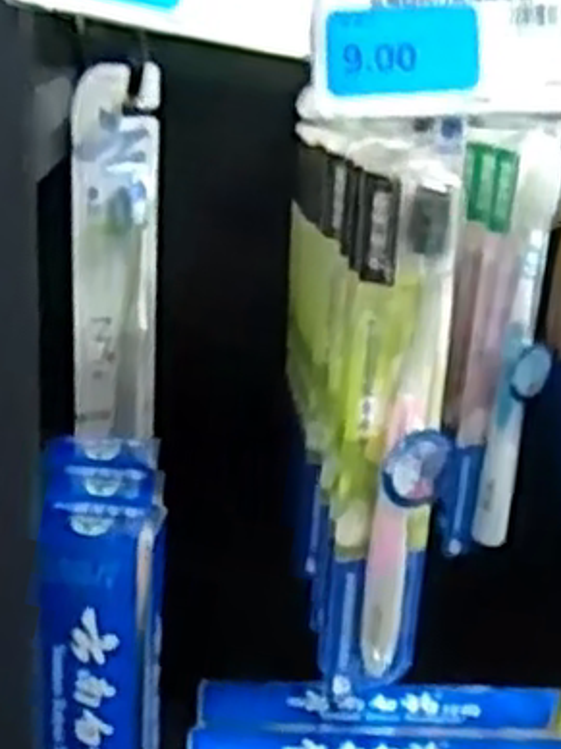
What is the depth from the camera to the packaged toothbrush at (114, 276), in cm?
61.7
